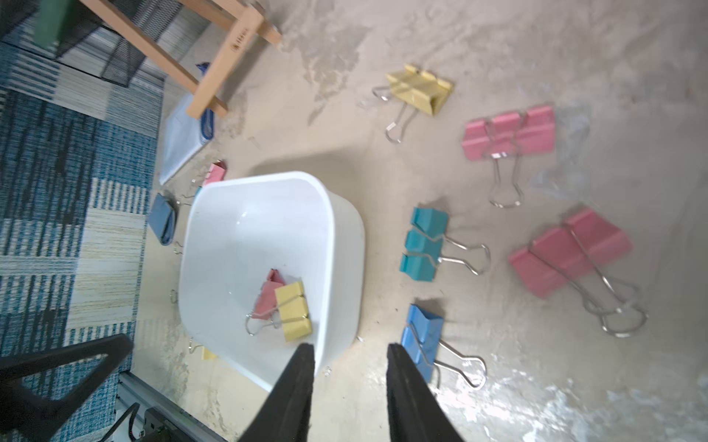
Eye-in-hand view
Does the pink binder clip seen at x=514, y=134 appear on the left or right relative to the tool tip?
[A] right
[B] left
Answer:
A
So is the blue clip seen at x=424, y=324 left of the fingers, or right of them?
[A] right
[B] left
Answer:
A
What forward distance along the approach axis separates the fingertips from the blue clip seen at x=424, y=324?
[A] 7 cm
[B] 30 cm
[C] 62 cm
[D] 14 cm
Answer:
A
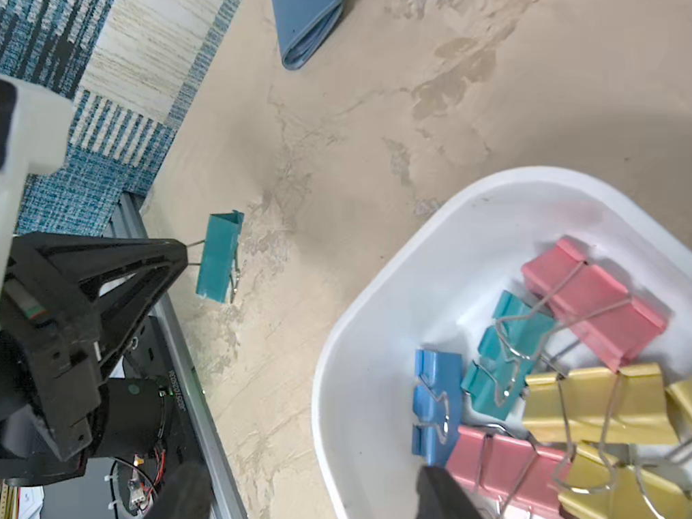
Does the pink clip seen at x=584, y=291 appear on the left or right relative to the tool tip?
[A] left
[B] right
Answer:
B
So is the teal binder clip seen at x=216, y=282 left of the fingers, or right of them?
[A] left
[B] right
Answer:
A
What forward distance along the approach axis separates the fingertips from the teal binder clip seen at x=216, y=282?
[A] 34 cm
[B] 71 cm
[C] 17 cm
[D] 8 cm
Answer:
C
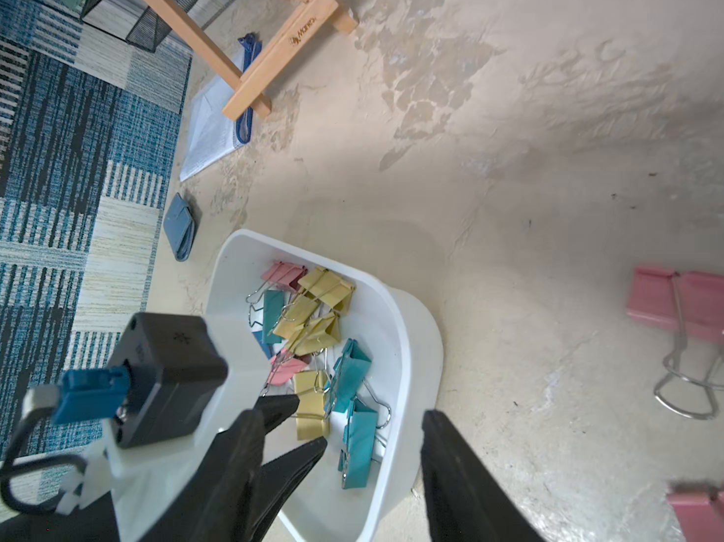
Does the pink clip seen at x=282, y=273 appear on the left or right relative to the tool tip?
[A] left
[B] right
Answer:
A
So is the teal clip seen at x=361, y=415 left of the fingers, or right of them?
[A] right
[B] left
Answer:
A
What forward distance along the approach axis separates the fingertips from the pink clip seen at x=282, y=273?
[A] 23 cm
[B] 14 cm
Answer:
A
